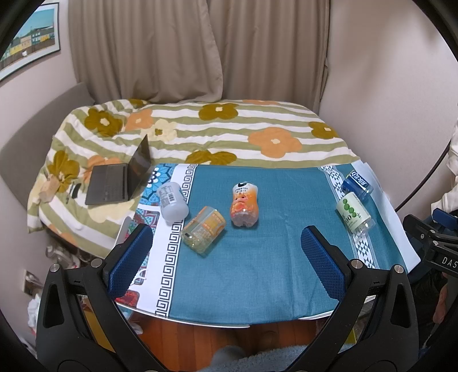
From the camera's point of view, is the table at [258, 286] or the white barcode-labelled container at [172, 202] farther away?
The white barcode-labelled container is more distant.
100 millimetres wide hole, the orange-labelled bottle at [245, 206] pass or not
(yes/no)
yes
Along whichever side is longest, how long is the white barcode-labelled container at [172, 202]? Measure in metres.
It's about 0.092 metres long.
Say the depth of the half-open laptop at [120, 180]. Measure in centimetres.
I'd say 73.4 centimetres.
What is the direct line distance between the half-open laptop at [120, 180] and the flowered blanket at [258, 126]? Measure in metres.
I get 0.811 metres.
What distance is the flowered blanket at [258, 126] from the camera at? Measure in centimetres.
The depth is 101.6 centimetres.
